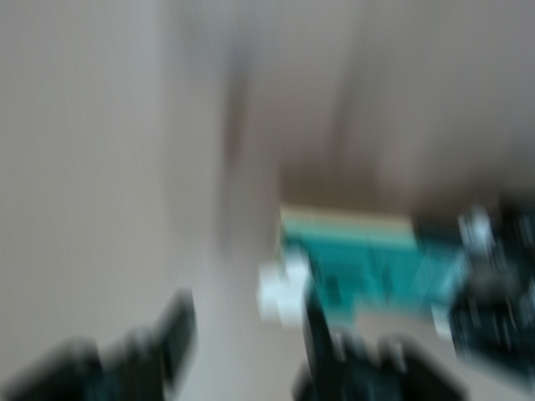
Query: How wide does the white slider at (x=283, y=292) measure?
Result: 2.7 cm.
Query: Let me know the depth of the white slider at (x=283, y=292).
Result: 18.3 cm.
